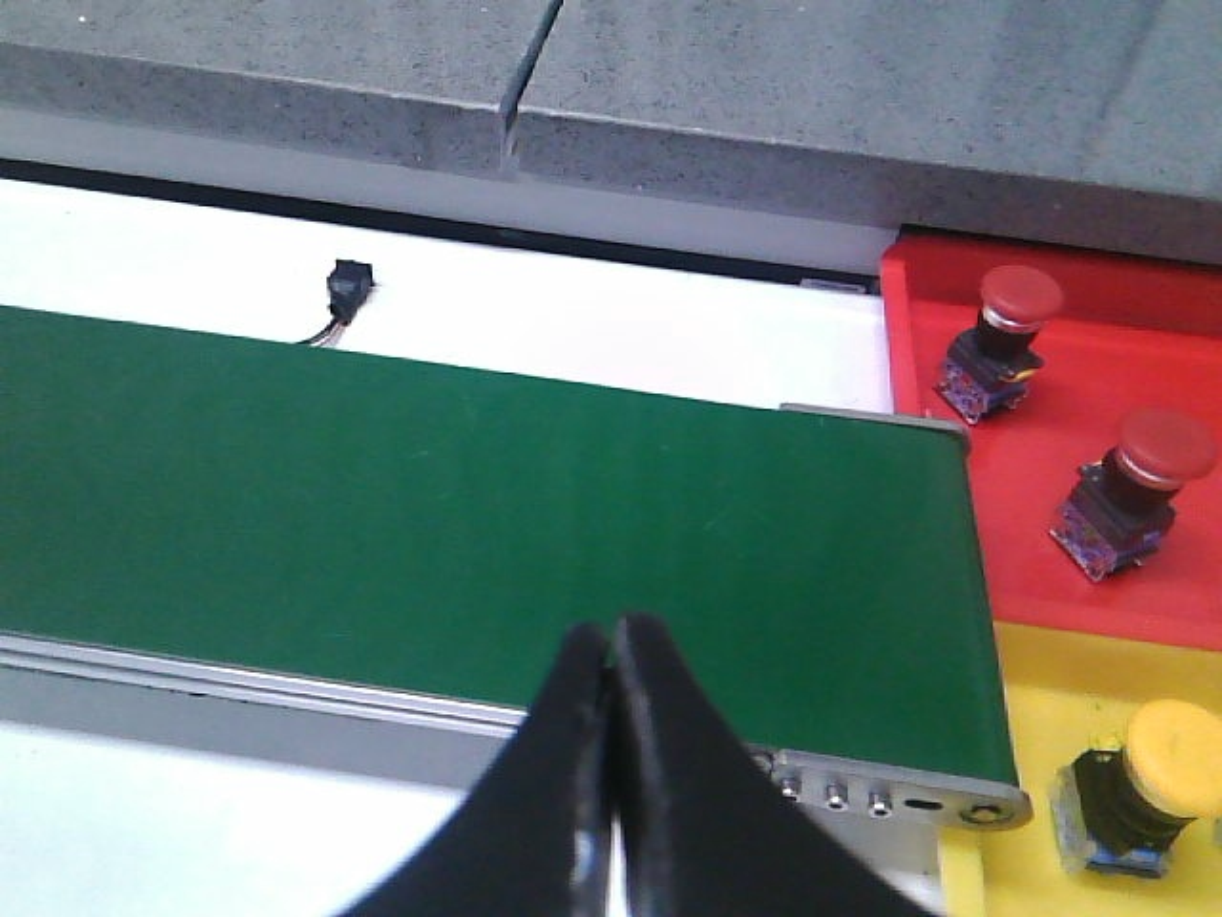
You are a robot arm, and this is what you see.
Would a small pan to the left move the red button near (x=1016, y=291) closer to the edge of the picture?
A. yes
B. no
A
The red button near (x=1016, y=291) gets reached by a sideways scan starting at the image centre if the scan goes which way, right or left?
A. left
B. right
B
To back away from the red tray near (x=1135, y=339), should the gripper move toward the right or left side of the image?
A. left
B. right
A
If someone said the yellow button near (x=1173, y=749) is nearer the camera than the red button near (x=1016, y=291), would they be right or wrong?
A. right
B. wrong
A
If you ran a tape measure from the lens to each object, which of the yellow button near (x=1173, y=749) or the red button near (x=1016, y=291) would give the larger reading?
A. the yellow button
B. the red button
B
